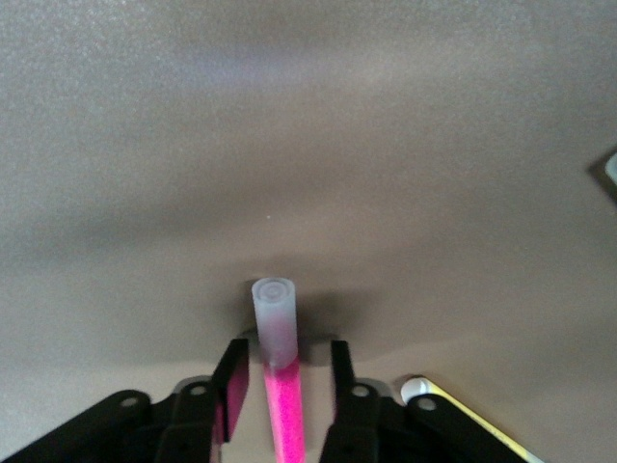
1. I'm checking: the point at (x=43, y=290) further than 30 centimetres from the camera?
no
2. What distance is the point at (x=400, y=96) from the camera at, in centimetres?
10.3 centimetres
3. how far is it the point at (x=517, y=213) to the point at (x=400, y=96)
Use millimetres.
59 millimetres
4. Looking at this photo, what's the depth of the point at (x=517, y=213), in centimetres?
12.5 centimetres
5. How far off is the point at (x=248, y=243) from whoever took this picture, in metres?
0.131 metres
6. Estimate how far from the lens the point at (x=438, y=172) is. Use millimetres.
116 millimetres
